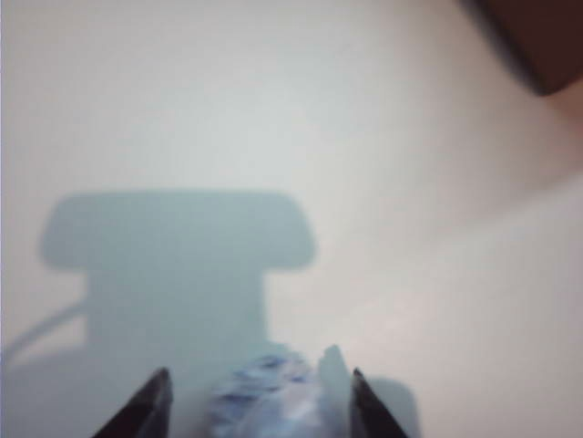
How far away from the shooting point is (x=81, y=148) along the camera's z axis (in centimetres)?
13.6

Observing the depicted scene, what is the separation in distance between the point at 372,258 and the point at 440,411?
48mm

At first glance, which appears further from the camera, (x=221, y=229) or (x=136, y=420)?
(x=221, y=229)

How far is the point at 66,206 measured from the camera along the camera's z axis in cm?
13.3

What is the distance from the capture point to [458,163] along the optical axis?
0.135m

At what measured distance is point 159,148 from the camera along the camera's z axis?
0.447 feet

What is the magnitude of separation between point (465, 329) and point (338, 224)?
0.163 feet

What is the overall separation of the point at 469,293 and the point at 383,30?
9.2 centimetres

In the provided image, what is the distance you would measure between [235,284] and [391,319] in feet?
0.161

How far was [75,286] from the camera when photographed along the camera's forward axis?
0.129 m

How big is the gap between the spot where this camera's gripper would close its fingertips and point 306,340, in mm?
33

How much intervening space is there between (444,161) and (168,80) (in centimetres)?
9.6

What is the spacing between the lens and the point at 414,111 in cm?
13.8

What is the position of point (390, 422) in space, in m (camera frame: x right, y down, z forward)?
(0.017, 0.039, 0.079)

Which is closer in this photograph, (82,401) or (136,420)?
(136,420)

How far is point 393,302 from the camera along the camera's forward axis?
0.127 metres

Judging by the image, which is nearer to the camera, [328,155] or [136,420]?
[136,420]

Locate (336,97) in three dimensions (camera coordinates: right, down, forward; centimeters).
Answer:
(1.3, -4.1, 13.9)

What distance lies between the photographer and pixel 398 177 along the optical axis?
134 millimetres

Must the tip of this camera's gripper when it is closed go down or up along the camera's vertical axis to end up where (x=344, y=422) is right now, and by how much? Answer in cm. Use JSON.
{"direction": "down", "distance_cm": 2.1}

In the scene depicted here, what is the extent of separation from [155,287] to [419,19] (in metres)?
0.126

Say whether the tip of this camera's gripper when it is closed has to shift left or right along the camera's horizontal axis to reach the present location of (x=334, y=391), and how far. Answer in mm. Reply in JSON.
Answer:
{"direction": "right", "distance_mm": 20}

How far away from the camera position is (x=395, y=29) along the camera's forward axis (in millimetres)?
143

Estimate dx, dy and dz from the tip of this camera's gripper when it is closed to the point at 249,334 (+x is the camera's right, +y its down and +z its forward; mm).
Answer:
(-6, -3, 31)

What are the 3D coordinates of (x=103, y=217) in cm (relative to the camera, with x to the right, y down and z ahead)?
(-6.3, -0.1, 13.3)
